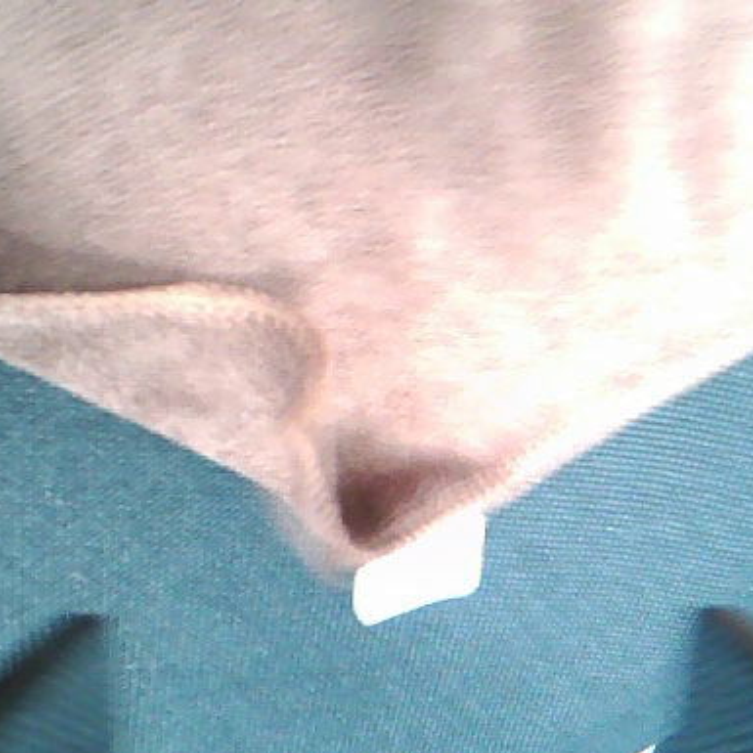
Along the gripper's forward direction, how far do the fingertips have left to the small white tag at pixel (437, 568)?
0.092 m
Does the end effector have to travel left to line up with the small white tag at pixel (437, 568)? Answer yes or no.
no
